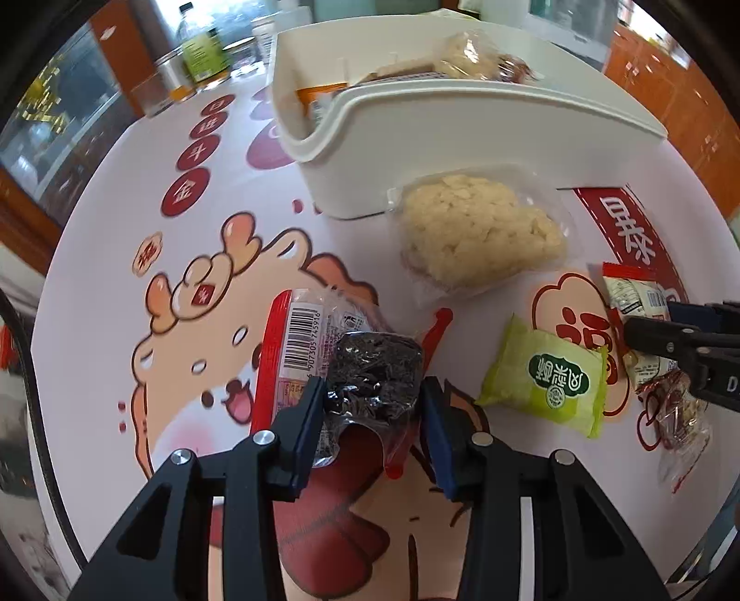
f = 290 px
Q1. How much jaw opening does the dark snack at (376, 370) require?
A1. The dark snack at (376, 370): about 39 millimeters.

